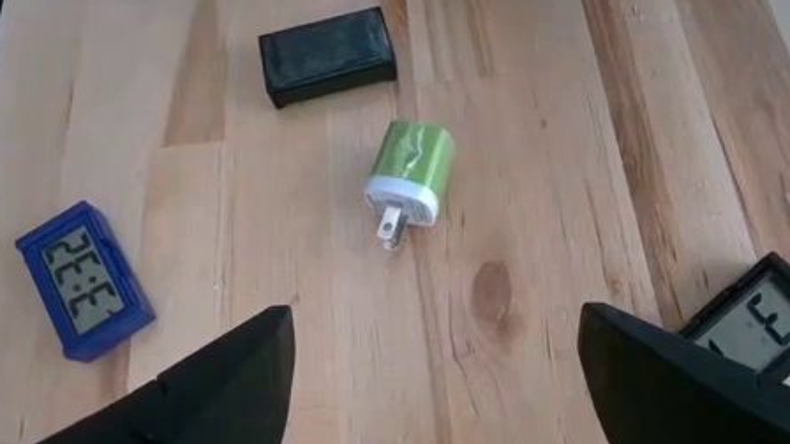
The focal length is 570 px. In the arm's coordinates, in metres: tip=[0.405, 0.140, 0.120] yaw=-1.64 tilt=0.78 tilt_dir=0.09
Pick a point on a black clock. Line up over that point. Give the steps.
Black clock: at (773, 318)
Where the gripper would land: (469, 401)
Gap right in the image ≈ 0.115 m
Gap up in the image ≈ 0.027 m
Image right, in the arm's axes = (cos(yaw), sin(yaw)) = (cos(-1.64), sin(-1.64)) = (-0.069, -0.998)
Image up, in the arm's axes = (-sin(yaw), cos(yaw)) = (0.998, -0.069)
Move = gap right × image right + gap up × image up = 0.115 × (-0.069, -0.998) + 0.027 × (0.998, -0.069) = (0.019, -0.117) m
Target = tip + move = (0.405, 0.140) + (0.019, -0.117) = (0.424, 0.023) m
Length of the move = √(0.019² + (-0.117)²) = 0.119 m
Lined up already (within 0.02 m)? 0.119 ≥ 0.02, so no
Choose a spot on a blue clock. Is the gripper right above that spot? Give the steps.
Blue clock: at (90, 289)
Where the gripper would land: (469, 401)
Gap right in the image ≈ -0.156 m
Gap up in the image ≈ 0.044 m
Image right, in the arm's axes = (cos(yaw), sin(yaw)) = (cos(-1.64), sin(-1.64)) = (-0.069, -0.998)
Image up, in the arm's axes = (-sin(yaw), cos(yaw)) = (0.998, -0.069)
Move = gap right × image right + gap up × image up = -0.156 × (-0.069, -0.998) + 0.044 × (0.998, -0.069) = (0.055, 0.153) m
Target = tip + move = (0.405, 0.140) + (0.055, 0.153) = (0.460, 0.293) m
Length of the move = √(0.055² + 0.153²) = 0.163 m
Lined up (within 0.02 m)? 0.163 ≥ 0.02, so no
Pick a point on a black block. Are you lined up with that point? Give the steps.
Black block: at (330, 57)
Where the gripper would land: (469, 401)
Gap right in the image ≈ -0.058 m
Gap up in the image ≈ 0.155 m
Image right, in the arm's axes = (cos(yaw), sin(yaw)) = (cos(-1.64), sin(-1.64)) = (-0.069, -0.998)
Image up, in the arm's axes = (-sin(yaw), cos(yaw)) = (0.998, -0.069)
Move = gap right × image right + gap up × image up = -0.058 × (-0.069, -0.998) + 0.155 × (0.998, -0.069) = (0.159, 0.047) m
Target = tip + move = (0.405, 0.140) + (0.159, 0.047) = (0.564, 0.187) m
Length of the move = √(0.159² + 0.047²) = 0.166 m
Lined up (within 0.02 m)? 0.166 ≥ 0.02, so no
